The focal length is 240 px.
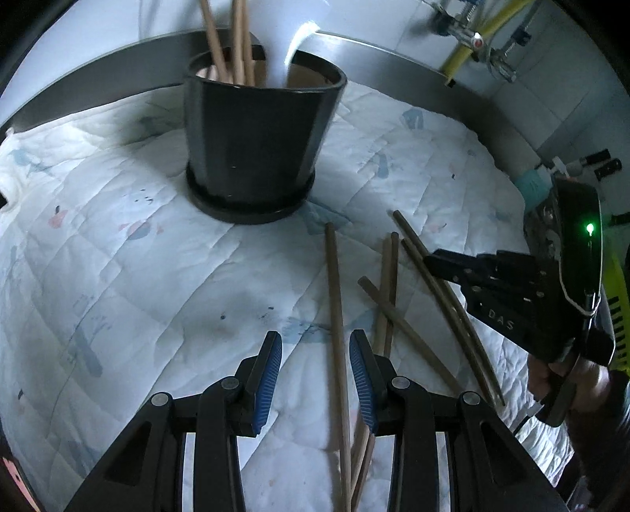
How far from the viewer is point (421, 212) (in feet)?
0.796

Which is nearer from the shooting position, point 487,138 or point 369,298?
point 369,298

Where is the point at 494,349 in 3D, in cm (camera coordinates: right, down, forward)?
(18.9, 8.0, 19.7)

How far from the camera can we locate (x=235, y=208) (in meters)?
0.169

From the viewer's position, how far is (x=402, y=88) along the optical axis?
27.4 centimetres

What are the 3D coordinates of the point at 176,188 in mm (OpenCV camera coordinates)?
(-120, -73, 175)

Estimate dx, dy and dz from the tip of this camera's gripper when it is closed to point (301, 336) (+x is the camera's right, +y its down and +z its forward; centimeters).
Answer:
(-0.9, 0.7, 2.7)

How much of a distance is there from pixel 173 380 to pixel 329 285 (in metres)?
0.128

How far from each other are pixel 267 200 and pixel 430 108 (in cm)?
37.2

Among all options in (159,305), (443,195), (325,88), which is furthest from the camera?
(443,195)

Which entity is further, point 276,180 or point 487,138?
point 487,138

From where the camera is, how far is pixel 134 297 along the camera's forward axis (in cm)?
13.4

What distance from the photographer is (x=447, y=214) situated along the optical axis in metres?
0.256

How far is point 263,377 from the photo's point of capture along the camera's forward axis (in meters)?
0.086

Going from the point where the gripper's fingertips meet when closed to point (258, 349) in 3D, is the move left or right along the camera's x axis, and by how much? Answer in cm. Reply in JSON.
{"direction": "left", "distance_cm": 3.6}

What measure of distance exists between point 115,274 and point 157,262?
38 millimetres

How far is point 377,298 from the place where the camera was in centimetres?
18.3

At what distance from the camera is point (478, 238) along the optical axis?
0.258 metres

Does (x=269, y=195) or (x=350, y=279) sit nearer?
(x=269, y=195)

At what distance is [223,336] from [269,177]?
10.6 centimetres

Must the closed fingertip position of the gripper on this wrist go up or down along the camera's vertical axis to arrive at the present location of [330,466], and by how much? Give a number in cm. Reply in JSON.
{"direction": "down", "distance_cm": 9.4}

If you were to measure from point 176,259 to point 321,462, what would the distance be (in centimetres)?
17.3

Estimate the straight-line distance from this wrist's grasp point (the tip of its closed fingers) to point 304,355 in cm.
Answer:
3.1

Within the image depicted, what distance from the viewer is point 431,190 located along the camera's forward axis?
26.6 cm

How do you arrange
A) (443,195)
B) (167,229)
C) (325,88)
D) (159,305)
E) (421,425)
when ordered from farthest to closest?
(443,195)
(167,229)
(159,305)
(325,88)
(421,425)

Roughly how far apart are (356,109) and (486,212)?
0.239 meters

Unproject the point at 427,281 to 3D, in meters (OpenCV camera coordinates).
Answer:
(0.100, 0.007, 0.203)
